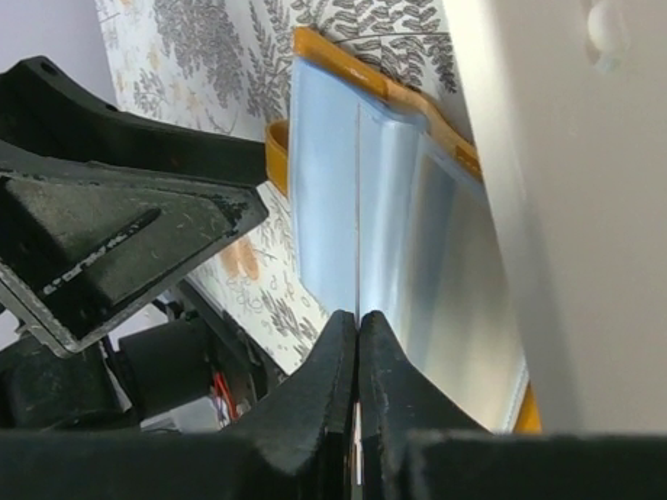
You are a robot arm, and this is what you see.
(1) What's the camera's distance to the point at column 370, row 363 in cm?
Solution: ~10.7 cm
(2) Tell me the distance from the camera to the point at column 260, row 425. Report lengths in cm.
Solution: ~8.2 cm
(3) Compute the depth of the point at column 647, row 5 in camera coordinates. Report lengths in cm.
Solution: ~7.3 cm
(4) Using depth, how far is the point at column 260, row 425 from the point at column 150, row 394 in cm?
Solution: ~38.4 cm
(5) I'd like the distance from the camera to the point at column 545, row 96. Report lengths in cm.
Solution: ~6.7 cm
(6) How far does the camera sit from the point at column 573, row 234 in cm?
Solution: ~6.8 cm
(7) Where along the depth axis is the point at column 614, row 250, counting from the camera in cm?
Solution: ~7.0 cm
